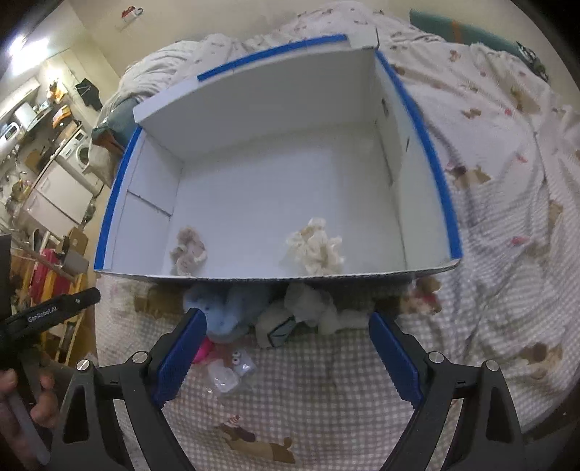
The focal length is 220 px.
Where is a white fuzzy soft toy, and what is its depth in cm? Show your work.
Location: (311, 246)
Edges: (302, 264), (332, 237)
Apparent span = sqrt((332 - 302)^2 + (264 - 237)^2) = 40 px
Real span ≈ 4.0 cm
Distance from the camera = focal length * real span / apparent span = 220 * 4.0 / 40 = 22.0 cm
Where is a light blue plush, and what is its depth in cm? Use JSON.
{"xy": [232, 308], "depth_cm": 16.7}
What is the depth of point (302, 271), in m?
0.230
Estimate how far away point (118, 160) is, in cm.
47.1
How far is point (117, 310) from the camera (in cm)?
28.1
